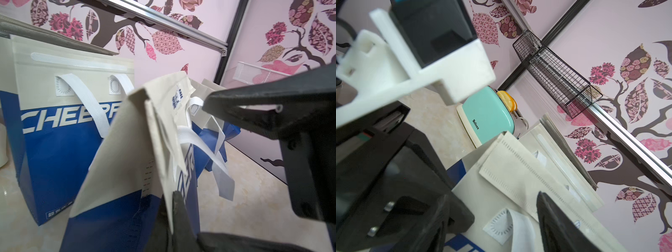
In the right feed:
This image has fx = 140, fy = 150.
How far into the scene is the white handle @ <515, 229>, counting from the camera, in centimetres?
12.2 cm
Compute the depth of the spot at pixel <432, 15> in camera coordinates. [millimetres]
60 mm
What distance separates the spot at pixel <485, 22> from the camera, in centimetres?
54.6 cm
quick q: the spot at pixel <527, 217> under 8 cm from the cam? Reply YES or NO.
NO
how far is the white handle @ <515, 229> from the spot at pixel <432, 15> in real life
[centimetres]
14.7 cm
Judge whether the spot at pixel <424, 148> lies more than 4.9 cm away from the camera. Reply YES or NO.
YES
